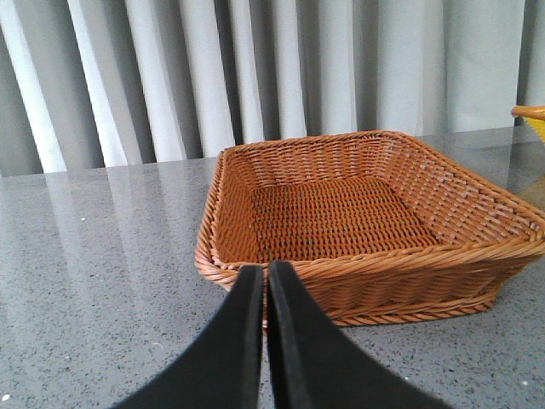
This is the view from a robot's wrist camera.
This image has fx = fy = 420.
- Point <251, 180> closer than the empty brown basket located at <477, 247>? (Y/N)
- N
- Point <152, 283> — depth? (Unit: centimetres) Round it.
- 37 cm
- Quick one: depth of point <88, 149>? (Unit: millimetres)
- 778 mm
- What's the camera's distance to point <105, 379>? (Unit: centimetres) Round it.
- 27 cm
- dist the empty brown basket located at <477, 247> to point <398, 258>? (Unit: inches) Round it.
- 2 in
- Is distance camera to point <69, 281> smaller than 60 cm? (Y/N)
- Y
